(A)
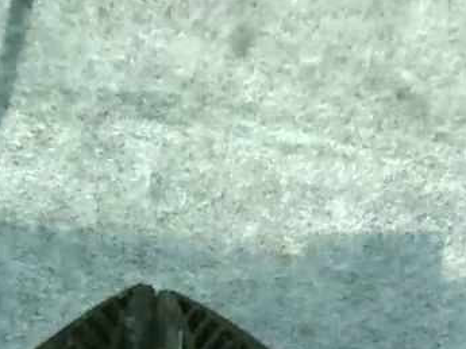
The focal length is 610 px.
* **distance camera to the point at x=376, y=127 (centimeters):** 16.4
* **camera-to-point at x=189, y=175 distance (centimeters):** 16.7
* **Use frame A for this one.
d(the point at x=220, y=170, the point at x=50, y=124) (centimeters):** 4.8
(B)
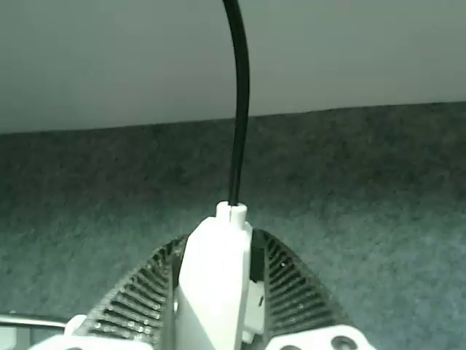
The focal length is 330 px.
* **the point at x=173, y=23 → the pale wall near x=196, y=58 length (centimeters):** 3.4
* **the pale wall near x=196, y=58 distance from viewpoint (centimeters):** 27.3
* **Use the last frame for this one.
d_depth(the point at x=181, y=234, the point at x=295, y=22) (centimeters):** 4.8
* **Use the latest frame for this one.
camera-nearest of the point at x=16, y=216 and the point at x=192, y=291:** point at x=192, y=291
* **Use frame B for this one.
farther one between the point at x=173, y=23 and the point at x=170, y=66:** point at x=170, y=66
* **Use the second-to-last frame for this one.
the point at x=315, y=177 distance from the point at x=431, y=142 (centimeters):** 3.2
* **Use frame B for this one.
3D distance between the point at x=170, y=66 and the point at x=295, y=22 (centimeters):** 11.3
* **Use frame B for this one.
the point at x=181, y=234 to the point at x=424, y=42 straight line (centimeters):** 23.7
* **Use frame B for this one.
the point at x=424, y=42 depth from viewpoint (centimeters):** 23.5
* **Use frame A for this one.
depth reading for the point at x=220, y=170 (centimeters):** 16.7
